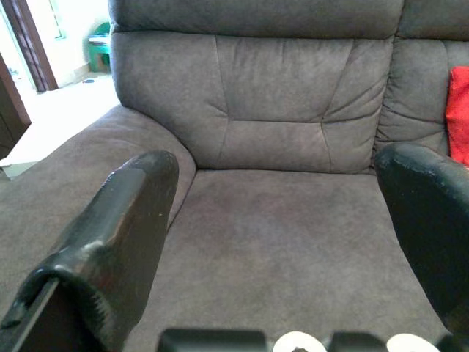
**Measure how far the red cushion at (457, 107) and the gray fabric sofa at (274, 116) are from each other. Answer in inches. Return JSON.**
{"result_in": 16.6}

